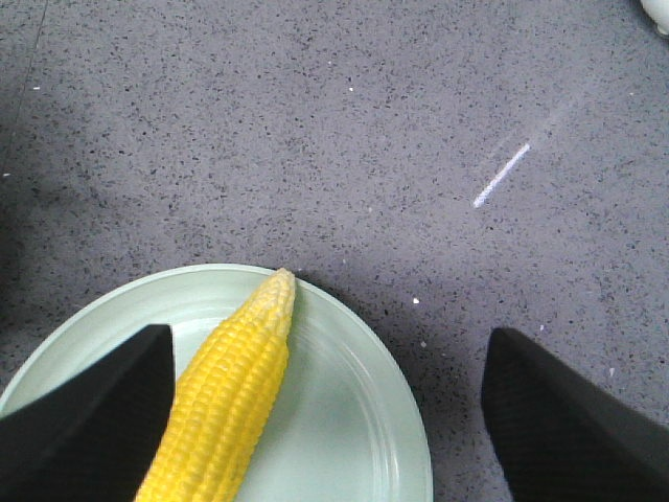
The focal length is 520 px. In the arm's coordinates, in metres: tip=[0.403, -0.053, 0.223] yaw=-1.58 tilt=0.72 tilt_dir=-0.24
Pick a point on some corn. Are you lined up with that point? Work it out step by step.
Corn: at (228, 386)
Spot straight below the gripper: (274, 387)
Error right in the image ≈ -0.020 m
Error up in the image ≈ 0.000 m
Image right, in the arm's axes = (cos(yaw), sin(yaw)) = (cos(-1.58), sin(-1.58)) = (-0.009, -1.000)
Image up, in the arm's axes = (-sin(yaw), cos(yaw)) = (1.000, -0.009)
Move = error right × image right + error up × image up = -0.020 × (-0.009, -1.000) + 0.000 × (1.000, -0.009) = (0.000, 0.020) m
Goal = tip + move = (0.403, -0.053) + (0.000, 0.020) = (0.403, -0.033) m
Length of the move = √(0.000² + 0.020²) = 0.02000 m
Lined up (within 0.02 m)? 0.02000 ≥ 0.02, so no
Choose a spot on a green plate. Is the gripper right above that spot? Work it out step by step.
Green plate: at (342, 439)
Spot straight below the gripper: (274, 387)
Error right in the image ≈ 0.036 m
Error up in the image ≈ -0.023 m
Image right, in the arm's axes = (cos(yaw), sin(yaw)) = (cos(-1.58), sin(-1.58)) = (-0.009, -1.000)
Image up, in the arm's axes = (-sin(yaw), cos(yaw)) = (1.000, -0.009)
Move = error right × image right + error up × image up = 0.036 × (-0.009, -1.000) + (-0.023) × (1.000, -0.009) = (-0.023, -0.036) m
Goal = tip + move = (0.403, -0.053) + (-0.023, -0.036) = (0.380, -0.089) m
Length of the move = √((-0.023)² + (-0.036)²) = 0.043 m
Lined up (within 0.02 m)? 0.043 ≥ 0.02, so no
